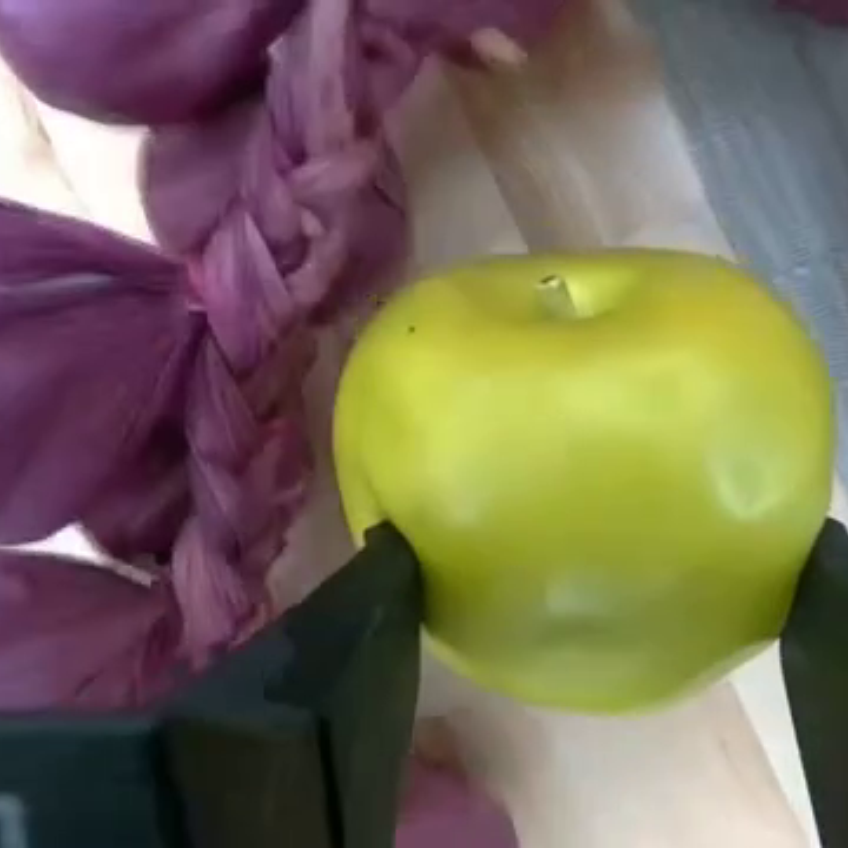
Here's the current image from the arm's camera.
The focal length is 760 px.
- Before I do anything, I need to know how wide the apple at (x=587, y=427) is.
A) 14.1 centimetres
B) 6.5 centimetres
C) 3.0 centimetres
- B
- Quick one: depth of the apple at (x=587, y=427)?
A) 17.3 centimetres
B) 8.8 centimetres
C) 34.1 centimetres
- B
